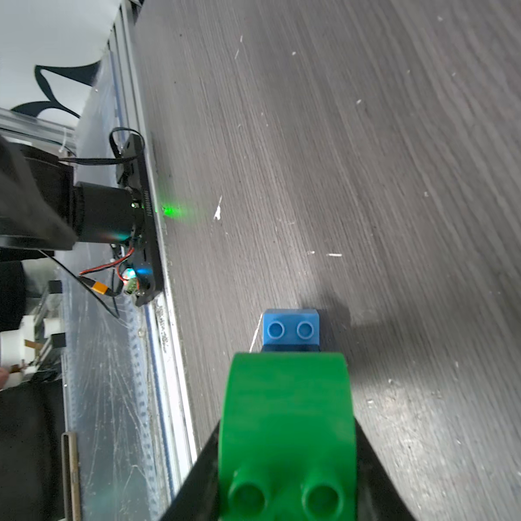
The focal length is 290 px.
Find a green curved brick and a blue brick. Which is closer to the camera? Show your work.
Green curved brick: at (286, 435), depth ≈ 6.8 cm
Blue brick: at (289, 326), depth ≈ 16.0 cm
Comparison: 6.8 < 16.0
Closer to the camera: green curved brick
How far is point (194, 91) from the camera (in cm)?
28.7
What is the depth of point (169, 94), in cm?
32.4
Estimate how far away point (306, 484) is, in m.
0.06
